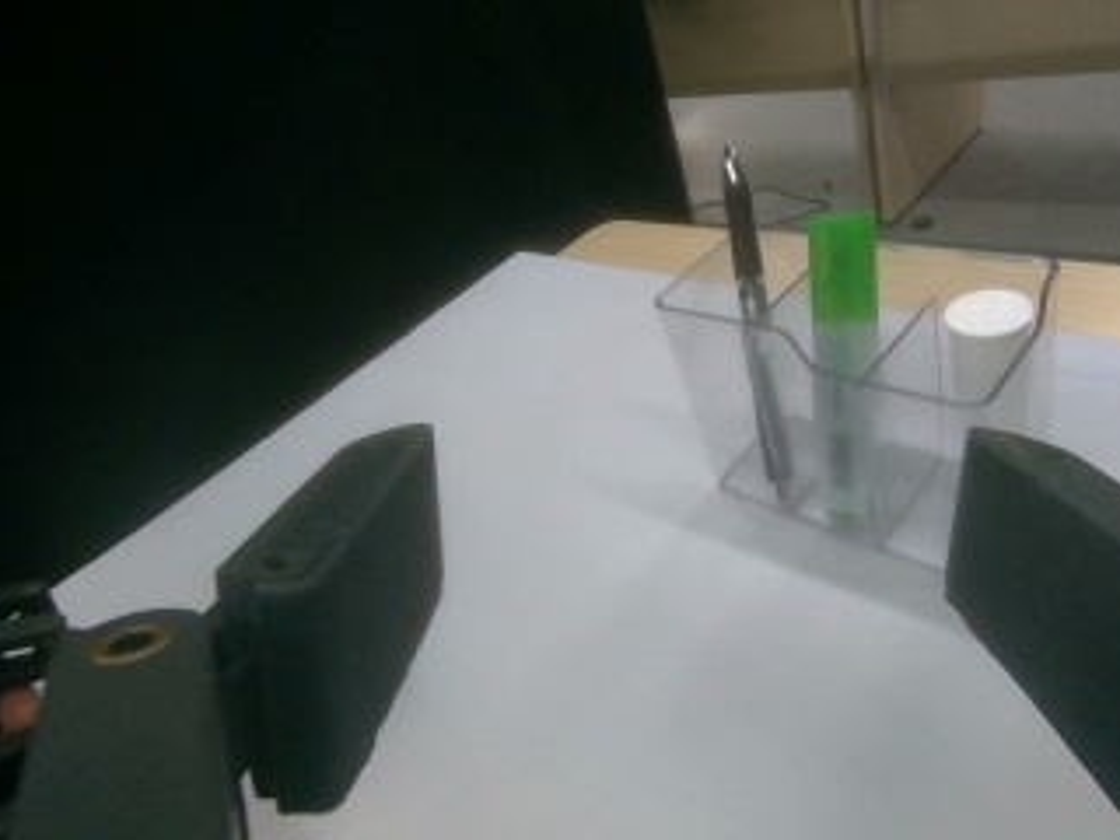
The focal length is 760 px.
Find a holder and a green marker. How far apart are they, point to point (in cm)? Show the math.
Holder: pixel (866, 481), depth: about 27.6 cm
Green marker: pixel (845, 232), depth: about 27.5 cm
Offset in the image plane: about 9.0 cm
Depth offset = 27.6 - 27.5 = 0.1 cm
Total distance = sqrt(offset in the image plane^2 + depth offset^2) = sqrt(9.0^2 + 0.1^2) = 9.0 cm
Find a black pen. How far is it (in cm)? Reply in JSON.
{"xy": [736, 190], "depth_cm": 30.6}
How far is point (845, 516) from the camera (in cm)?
30.1
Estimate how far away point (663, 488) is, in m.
0.365
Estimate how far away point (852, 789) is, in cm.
23.5
